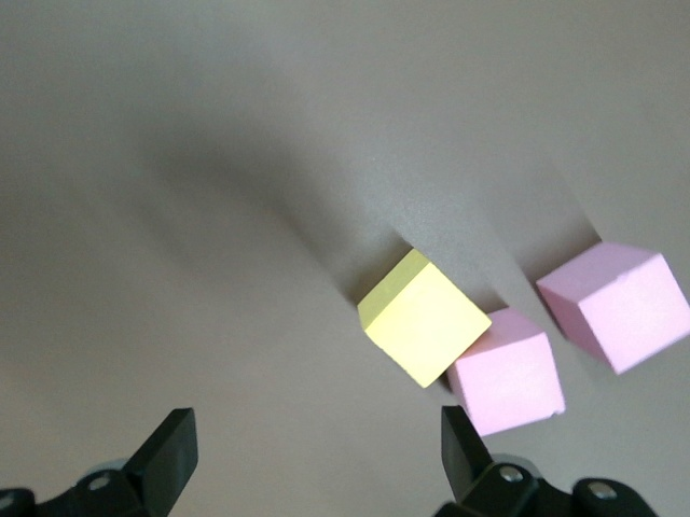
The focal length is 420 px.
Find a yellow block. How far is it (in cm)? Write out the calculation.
Position in the image: (415, 315)
Edge pixels: (382, 281), (458, 356)
Size in the image = sqrt((458 - 382)**2 + (356 - 281)**2) = 107 px
True size ~ 7.4 cm
Distance = focal length * true size / size in the image = 420 * 7.4 / 107 = 29.0 cm
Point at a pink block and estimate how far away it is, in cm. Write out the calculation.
Position in the image: (617, 301)
Edge pixels: (588, 251), (649, 357)
Size in the image = sqrt((649 - 588)**2 + (357 - 251)**2) = 122 px
True size ~ 8.4 cm
Distance = focal length * true size / size in the image = 420 * 8.4 / 122 = 28.9 cm
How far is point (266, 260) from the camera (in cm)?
31.5
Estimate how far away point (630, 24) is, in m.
0.29
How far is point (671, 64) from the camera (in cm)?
30.0
